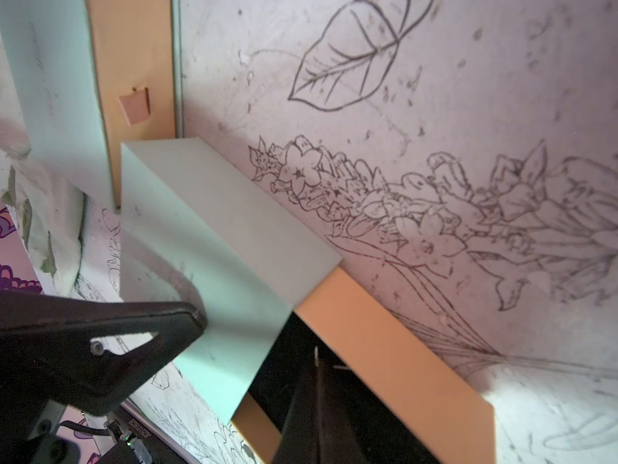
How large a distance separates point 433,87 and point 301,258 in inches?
2.55

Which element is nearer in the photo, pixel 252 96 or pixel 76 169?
pixel 252 96

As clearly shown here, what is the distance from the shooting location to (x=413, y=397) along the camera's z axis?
77 mm

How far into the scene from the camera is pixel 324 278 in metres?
0.09

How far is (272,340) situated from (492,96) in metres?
0.09

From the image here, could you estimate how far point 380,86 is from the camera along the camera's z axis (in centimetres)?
8.0

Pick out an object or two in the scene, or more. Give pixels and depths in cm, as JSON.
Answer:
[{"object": "small silver earring", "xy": [316, 355], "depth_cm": 9.5}, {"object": "pale mint sleeve", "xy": [213, 225], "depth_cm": 9.0}]

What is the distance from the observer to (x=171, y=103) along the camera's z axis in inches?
4.93

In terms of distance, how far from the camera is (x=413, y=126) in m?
0.08

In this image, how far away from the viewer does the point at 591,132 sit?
2.31 inches

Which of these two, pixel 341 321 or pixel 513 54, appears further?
pixel 341 321

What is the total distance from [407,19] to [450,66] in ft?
0.06

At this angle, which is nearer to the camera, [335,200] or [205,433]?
[335,200]

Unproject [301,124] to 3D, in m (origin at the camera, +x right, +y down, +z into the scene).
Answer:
(-0.003, -0.038, 0.098)

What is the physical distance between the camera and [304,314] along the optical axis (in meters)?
0.08

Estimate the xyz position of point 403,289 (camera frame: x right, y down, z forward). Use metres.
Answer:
(0.035, 0.020, 0.096)

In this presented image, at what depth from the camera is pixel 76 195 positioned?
0.718 ft

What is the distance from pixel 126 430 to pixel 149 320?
367mm
